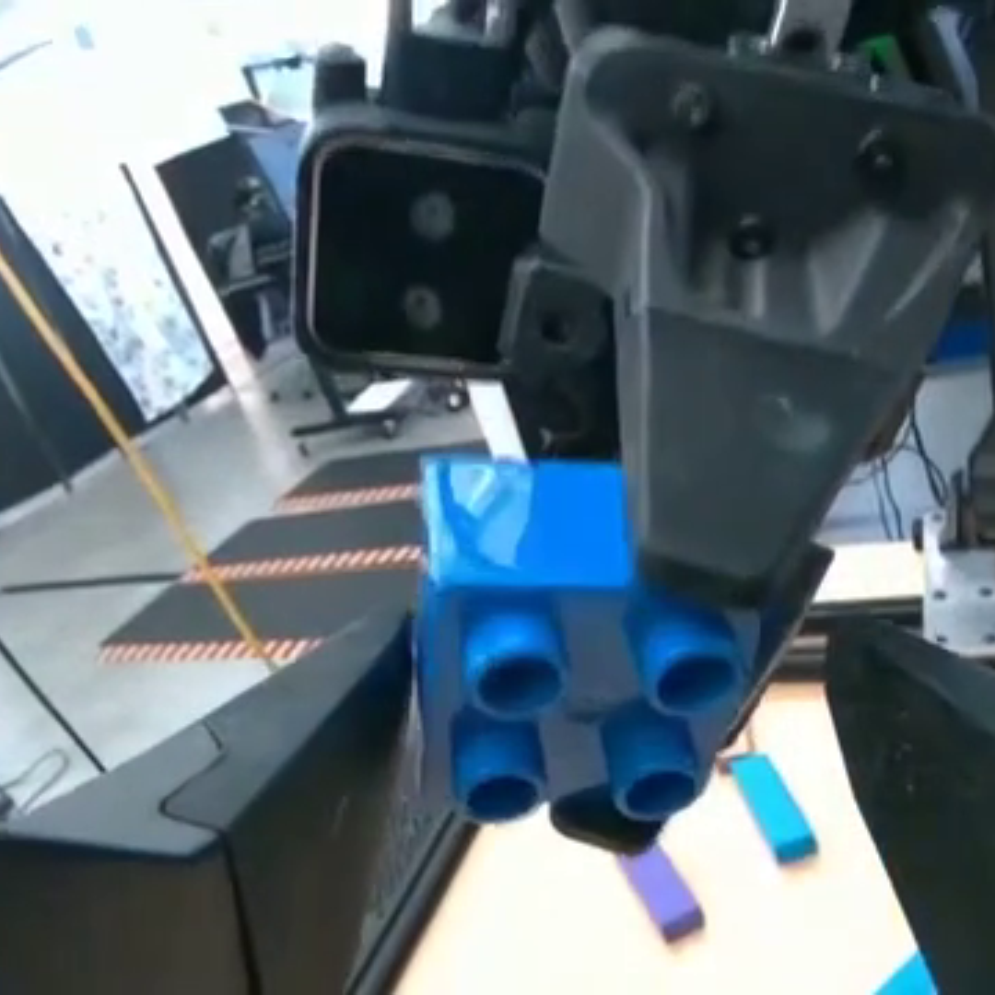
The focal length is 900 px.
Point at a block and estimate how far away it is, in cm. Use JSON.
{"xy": [775, 811], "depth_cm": 51.7}
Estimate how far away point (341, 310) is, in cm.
17.0
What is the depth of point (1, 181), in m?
4.587
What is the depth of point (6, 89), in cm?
446.6
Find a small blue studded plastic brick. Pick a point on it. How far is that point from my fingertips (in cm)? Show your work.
Where the fingertips would meet: pixel (629, 663), depth ≈ 11.0 cm
Small blue studded plastic brick: pixel (584, 675), depth ≈ 8.3 cm
Ahead = object depth − fingertip depth = 8.3 − 11.0 = -2.7 cm
Right of the fingertips ≈ -0.7 cm
Down from the fingertips ≈ -0.3 cm
Total distance = √(ahead² + right² + down²) = √((-2.7)² + (-0.7)² + (-0.3)²) = 2.8 cm
